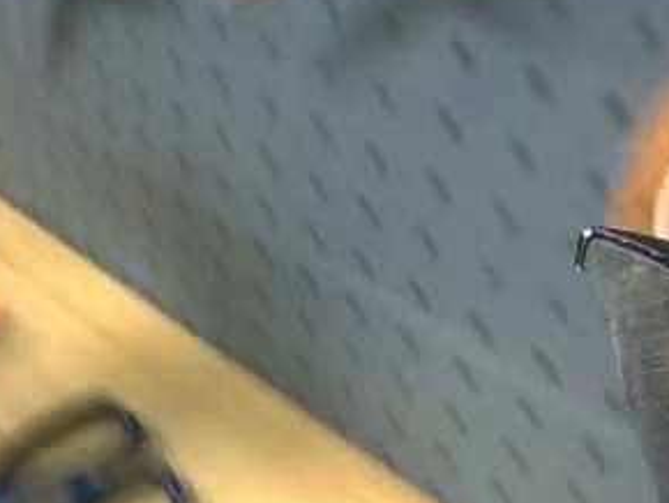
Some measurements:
(1) what's the real distance the spot at x=367, y=167 to the spot at x=282, y=303
(Unit: cm) Say it as you would aloud.
Solution: Ten centimetres.
(2) Tell me the distance from the viewpoint to the spot at x=167, y=464. (Unit: cm) Say it as you would aloud.
Solution: Forty centimetres.
(3) I'd like the distance from the camera to the spot at x=245, y=361. (Unit: cm) Say it as you would aloud.
Solution: Forty-four centimetres.
(4) Depth reading at the spot at x=162, y=104? (Unit: cm) Say it as you would aloud.
Solution: Thirty-seven centimetres.
(5) Let me check the distance from the spot at x=162, y=104 to the spot at x=245, y=361. (Unit: cm) Say it as you would aloud.
Solution: Thirteen centimetres.
(6) What's the camera depth reading for the spot at x=504, y=448? (Unit: cm) Say it as you would aloud.
Solution: Thirty-five centimetres.
